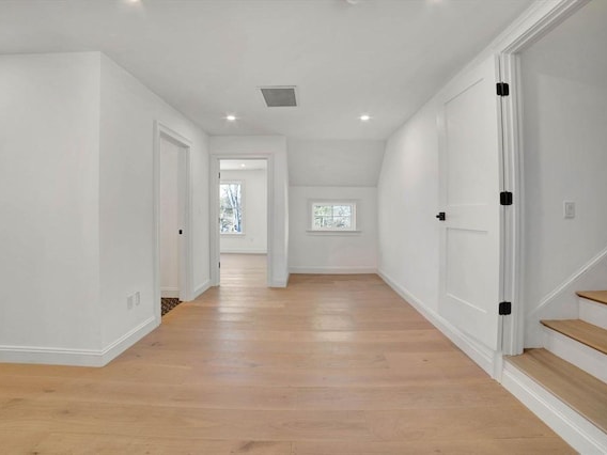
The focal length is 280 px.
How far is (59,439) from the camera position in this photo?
1470 millimetres

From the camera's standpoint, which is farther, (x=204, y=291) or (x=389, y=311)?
(x=204, y=291)

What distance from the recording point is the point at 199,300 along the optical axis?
3.80 metres

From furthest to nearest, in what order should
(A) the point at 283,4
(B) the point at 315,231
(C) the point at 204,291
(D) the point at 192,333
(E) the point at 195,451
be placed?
(B) the point at 315,231
(C) the point at 204,291
(D) the point at 192,333
(A) the point at 283,4
(E) the point at 195,451

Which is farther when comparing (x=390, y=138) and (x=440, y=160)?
(x=390, y=138)

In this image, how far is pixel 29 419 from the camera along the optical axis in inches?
63.7

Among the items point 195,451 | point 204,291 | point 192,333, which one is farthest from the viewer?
point 204,291

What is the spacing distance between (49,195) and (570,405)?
3.57 metres

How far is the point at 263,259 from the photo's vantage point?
24.2 feet

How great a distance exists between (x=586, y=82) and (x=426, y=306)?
230 cm

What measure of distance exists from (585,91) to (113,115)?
3.45 m

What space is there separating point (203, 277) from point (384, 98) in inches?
133

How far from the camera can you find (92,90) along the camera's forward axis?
84.6 inches

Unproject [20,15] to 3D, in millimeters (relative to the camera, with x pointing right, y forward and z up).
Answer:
(-1741, 1755, 1306)

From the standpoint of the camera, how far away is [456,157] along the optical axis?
7.66ft

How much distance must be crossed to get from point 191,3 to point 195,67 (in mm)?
752

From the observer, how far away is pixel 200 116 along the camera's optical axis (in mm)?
3567

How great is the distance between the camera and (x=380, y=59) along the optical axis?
7.23ft

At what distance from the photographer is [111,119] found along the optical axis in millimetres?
2264

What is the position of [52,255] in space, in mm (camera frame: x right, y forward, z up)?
(-1907, 2167, -216)

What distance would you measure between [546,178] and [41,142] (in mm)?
3685

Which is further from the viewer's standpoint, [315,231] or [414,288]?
[315,231]

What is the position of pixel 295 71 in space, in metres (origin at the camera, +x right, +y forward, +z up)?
(-0.07, 2.40, 1.33)
